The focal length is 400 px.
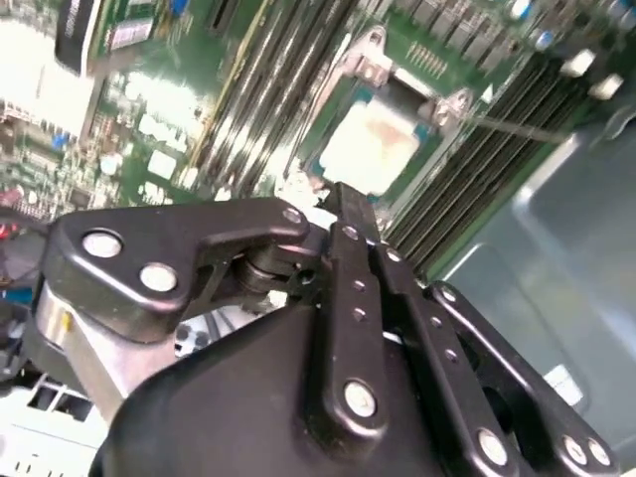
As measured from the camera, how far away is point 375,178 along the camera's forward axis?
0.219 m

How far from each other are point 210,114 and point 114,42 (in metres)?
0.073

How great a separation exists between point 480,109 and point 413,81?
0.041 metres

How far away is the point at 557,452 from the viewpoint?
7.8 cm

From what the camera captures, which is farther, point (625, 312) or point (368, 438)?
point (625, 312)

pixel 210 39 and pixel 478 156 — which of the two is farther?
pixel 478 156

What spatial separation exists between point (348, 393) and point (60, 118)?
0.213 metres

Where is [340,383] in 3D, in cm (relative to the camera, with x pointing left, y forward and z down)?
(-0.4, 6.2, 2.3)

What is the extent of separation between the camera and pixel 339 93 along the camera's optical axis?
20.1 cm

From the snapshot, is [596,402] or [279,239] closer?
[279,239]

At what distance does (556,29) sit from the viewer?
0.187 meters

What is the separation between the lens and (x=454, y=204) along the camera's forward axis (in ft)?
0.773

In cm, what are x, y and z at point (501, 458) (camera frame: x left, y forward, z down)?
(-3.0, 6.4, 3.6)

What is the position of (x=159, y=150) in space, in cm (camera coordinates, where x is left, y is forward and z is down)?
(8.7, 21.9, -4.8)

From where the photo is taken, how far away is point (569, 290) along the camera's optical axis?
17.6 centimetres

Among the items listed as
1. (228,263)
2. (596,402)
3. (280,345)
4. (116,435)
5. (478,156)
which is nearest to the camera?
(116,435)

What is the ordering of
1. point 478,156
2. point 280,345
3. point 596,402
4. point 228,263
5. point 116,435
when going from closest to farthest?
point 116,435
point 280,345
point 228,263
point 596,402
point 478,156

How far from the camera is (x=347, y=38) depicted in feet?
0.618

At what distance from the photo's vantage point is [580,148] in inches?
8.26

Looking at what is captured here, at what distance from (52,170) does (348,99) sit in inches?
6.80

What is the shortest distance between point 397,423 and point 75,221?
0.068 metres

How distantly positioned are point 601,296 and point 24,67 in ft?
0.926

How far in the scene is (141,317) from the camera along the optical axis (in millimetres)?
65
